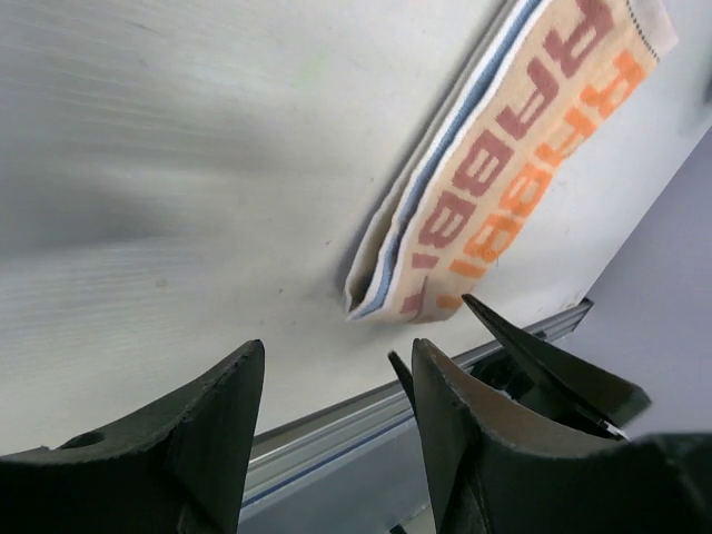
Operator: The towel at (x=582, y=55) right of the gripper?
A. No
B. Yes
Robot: B. Yes
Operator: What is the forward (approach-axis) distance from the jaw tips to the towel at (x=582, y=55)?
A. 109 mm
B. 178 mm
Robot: B. 178 mm
